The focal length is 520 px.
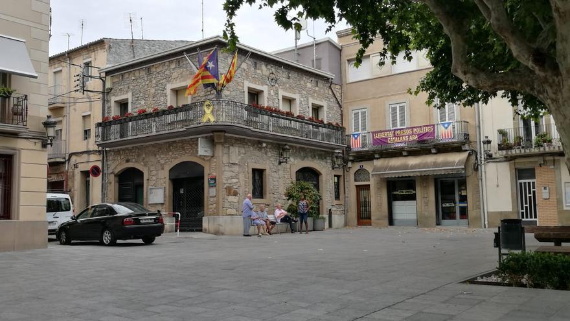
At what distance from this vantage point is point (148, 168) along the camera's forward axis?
958 inches

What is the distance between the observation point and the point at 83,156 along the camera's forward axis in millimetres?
27281

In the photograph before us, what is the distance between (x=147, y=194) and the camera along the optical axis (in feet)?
79.7

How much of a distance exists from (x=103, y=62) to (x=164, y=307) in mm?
23279

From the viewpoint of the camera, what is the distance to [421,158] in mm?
26812

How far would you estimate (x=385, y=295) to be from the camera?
6.82 metres

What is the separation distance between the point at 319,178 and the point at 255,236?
782 centimetres

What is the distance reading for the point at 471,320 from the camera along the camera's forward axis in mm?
5355

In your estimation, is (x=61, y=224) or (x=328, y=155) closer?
(x=61, y=224)

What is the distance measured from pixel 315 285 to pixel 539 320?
10.4 ft

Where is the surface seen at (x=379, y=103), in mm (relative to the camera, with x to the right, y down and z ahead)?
(5227, -3140, 28766)

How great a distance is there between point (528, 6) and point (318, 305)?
16.7ft

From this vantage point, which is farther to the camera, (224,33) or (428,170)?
(428,170)

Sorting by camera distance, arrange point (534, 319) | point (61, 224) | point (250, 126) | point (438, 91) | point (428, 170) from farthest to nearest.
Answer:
point (428, 170)
point (250, 126)
point (61, 224)
point (438, 91)
point (534, 319)

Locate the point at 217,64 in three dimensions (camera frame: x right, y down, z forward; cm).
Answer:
(-274, -388, 2112)

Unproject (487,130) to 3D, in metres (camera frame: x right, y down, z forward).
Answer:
(9.77, -1.44, 25.20)

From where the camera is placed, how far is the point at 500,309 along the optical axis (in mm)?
5867

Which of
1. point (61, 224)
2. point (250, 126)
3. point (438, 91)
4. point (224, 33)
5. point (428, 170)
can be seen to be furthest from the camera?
point (428, 170)

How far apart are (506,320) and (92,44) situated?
2632cm

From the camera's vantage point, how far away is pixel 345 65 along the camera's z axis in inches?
1185

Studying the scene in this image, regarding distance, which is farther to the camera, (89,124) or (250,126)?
(89,124)

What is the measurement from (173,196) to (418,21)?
1539 centimetres

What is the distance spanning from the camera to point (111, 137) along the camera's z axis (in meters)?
24.7
